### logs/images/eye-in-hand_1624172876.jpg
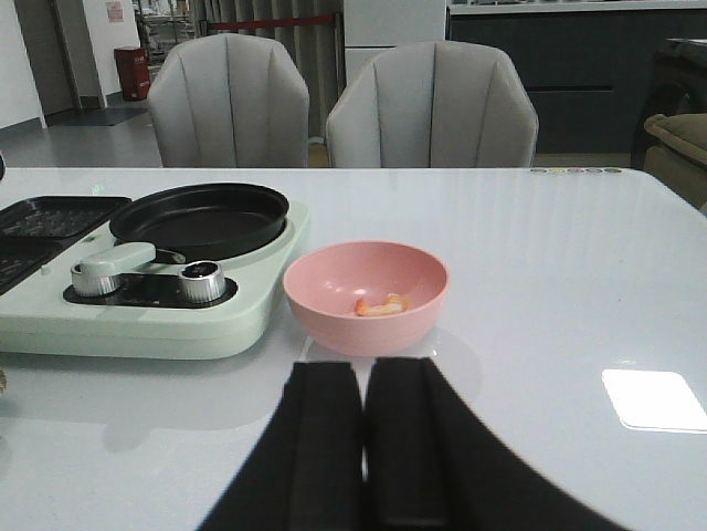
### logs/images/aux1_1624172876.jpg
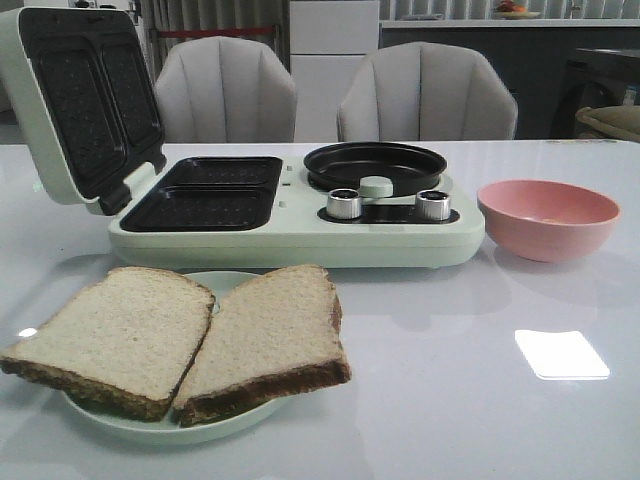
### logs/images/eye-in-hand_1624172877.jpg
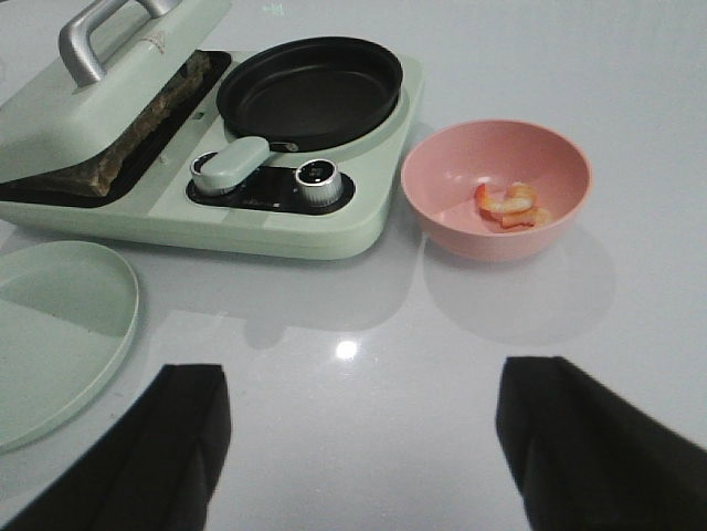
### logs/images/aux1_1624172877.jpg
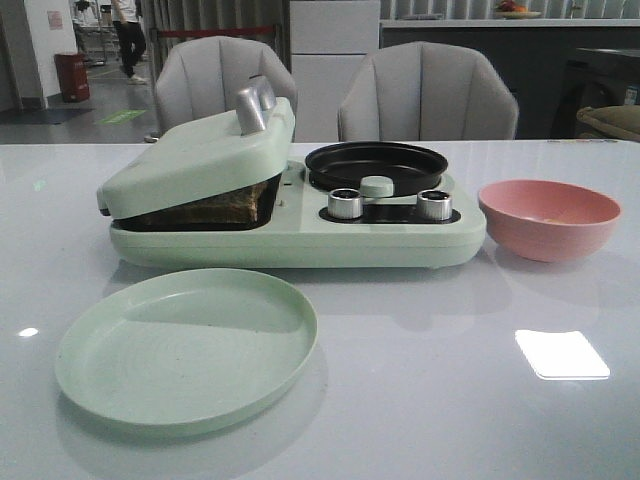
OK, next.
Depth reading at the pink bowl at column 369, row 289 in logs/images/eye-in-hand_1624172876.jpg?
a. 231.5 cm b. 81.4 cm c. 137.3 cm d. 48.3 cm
d.
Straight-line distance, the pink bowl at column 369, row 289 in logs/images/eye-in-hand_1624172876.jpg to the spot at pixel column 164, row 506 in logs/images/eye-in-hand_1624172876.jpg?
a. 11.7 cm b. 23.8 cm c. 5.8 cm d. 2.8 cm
b.
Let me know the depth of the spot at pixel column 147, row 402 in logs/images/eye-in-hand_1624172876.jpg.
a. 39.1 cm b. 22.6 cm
a.
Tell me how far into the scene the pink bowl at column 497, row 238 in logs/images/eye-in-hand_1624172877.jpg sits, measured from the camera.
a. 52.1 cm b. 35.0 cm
b.
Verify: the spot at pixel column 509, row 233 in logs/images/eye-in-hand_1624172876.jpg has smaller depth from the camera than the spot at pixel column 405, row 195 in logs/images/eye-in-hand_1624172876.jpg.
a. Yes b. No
a.
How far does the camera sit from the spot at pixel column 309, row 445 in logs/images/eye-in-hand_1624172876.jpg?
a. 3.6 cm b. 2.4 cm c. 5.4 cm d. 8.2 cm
d.
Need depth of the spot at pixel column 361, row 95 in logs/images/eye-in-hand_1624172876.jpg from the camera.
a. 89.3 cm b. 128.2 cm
b.
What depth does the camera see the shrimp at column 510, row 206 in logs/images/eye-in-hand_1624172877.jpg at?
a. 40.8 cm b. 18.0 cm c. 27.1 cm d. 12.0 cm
a.
